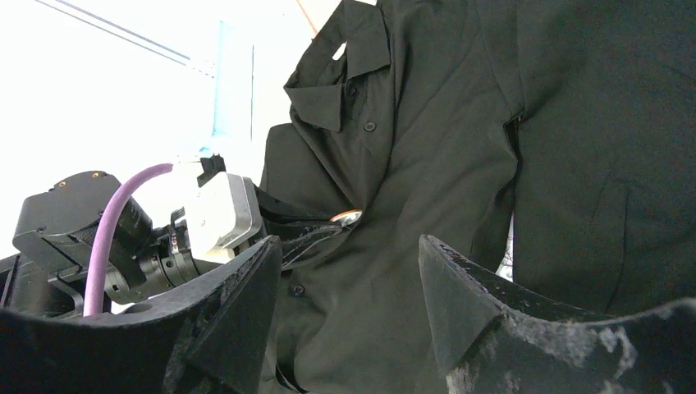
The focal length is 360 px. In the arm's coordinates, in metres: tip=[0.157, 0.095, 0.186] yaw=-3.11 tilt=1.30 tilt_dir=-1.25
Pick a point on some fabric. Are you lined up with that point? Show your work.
Fabric: at (494, 107)
Spot straight below the gripper: (525, 272)
Offset right in the picture ~ 0.001 m
Offset up in the picture ~ 0.134 m
Picture right, in the arm's axes = (cos(yaw), sin(yaw)) = (cos(-3.11), sin(-3.11)) = (-1.000, -0.032)
Picture up, in the arm's axes = (-sin(yaw), cos(yaw)) = (0.032, -1.000)
Move = offset right * picture right + offset up * picture up = 0.001 * (-1.000, -0.032) + 0.134 * (0.032, -1.000) = (0.003, -0.134) m
Goal = tip + move = (0.157, 0.095) + (0.003, -0.134) = (0.160, -0.039) m
Distance to move = sqrt(0.003**2 + (-0.134)**2) = 0.134 m
Lined up (within 0.02 m)? 0.134 >= 0.02, so no
